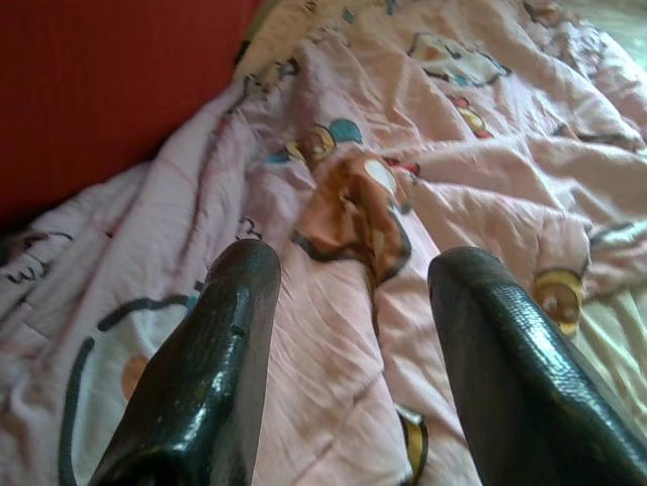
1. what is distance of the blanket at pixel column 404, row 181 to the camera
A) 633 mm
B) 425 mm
B
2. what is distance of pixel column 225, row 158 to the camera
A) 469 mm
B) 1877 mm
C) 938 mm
A
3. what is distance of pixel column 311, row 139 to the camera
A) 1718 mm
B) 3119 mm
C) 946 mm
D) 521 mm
D
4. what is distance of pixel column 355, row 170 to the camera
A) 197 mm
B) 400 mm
B
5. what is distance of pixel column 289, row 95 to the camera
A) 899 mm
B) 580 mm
B
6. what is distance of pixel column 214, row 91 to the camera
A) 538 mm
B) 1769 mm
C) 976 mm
A
